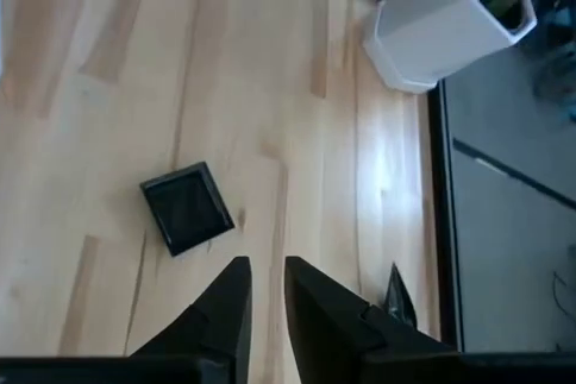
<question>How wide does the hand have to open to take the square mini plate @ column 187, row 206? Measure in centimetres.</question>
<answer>Something like 5.7 cm.</answer>
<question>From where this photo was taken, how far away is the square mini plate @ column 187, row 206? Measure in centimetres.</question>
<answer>31.7 cm or so.</answer>
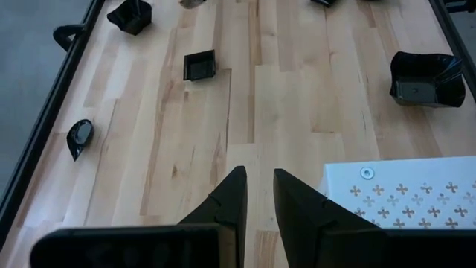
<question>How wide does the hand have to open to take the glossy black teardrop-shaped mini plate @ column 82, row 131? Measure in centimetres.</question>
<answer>Something like 6.1 cm.</answer>
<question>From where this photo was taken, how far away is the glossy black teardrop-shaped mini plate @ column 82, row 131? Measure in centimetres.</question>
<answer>44.1 cm or so.</answer>
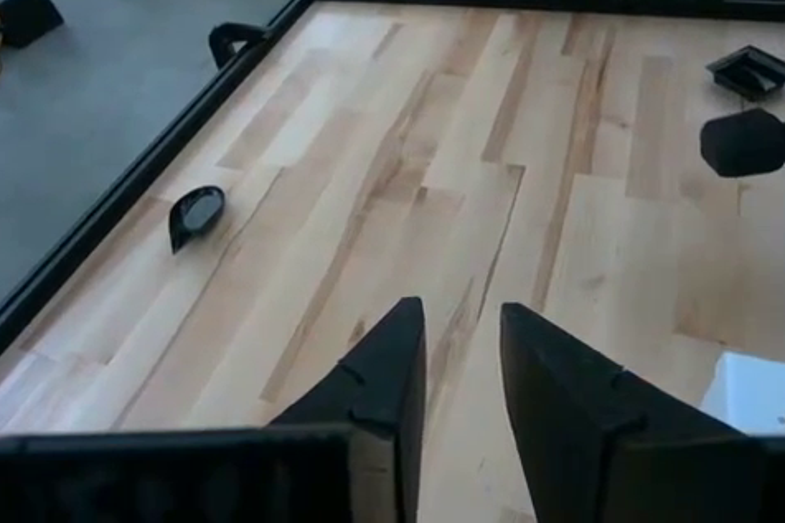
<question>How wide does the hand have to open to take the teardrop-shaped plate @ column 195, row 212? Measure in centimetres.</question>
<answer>Something like 5.6 cm.</answer>
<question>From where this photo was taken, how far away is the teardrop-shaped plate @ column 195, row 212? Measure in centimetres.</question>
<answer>48.9 cm or so.</answer>
